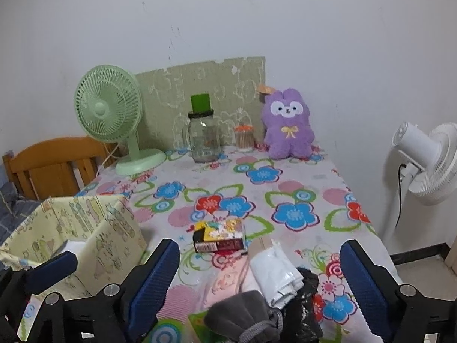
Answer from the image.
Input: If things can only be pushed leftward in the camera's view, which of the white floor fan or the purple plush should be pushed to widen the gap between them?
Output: The purple plush.
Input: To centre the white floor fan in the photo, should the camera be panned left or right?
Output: Right.
